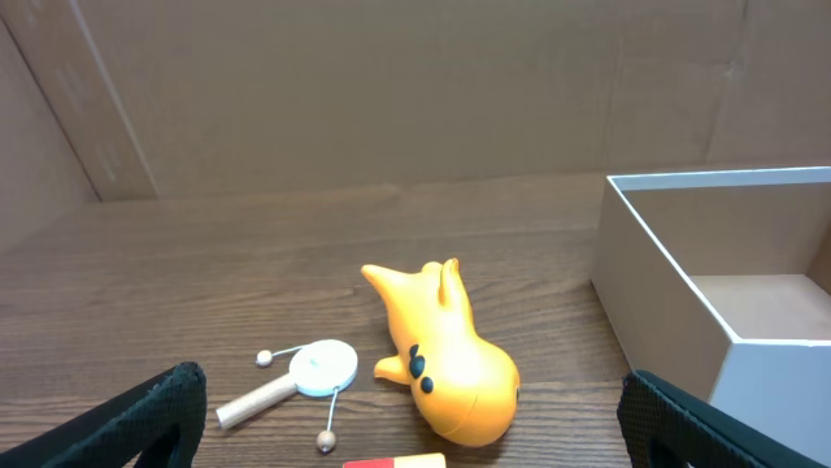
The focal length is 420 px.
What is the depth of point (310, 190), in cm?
62.2
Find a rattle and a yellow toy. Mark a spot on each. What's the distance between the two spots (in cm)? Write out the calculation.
Rattle: pixel (318, 377), depth ≈ 30.1 cm
Yellow toy: pixel (460, 375), depth ≈ 23.4 cm
Offset across the image ≈ 9.7 cm
Depth offset = 30.1 − 23.4 = 6.7 cm
Distance = √(offset across the image² + depth offset²) = √(9.7² + 6.7²) = 11.8 cm
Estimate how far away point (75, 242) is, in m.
0.540
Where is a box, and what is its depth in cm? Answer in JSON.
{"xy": [710, 273], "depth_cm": 37.1}
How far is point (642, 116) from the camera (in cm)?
55.9
